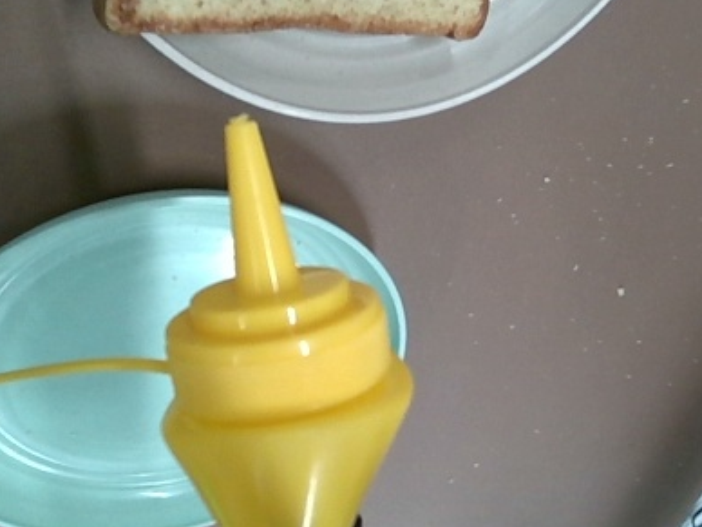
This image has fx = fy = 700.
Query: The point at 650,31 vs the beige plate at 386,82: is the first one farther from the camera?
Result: Yes
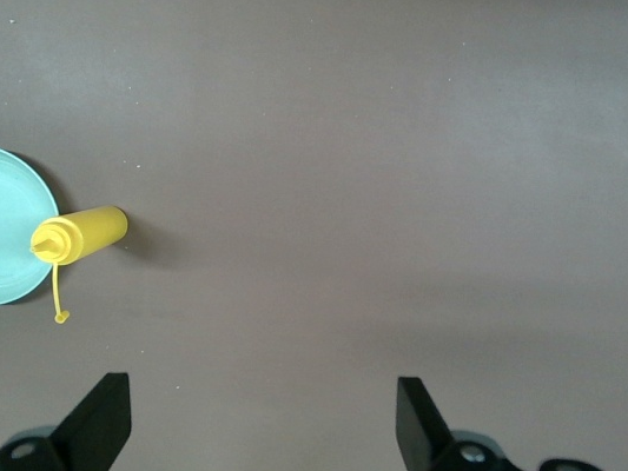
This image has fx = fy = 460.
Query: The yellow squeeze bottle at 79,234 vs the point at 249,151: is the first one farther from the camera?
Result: No
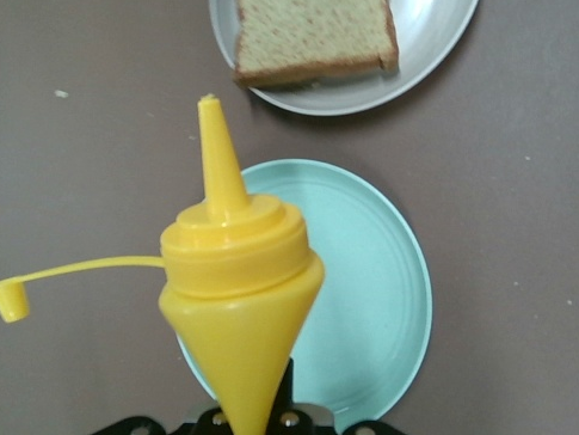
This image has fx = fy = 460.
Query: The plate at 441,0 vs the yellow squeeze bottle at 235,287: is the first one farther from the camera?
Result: Yes
